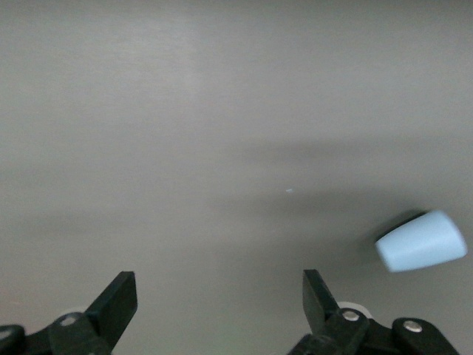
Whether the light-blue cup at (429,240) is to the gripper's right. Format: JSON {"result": true}
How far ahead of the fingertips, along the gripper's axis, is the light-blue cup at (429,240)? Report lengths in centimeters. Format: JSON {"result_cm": 28.2}
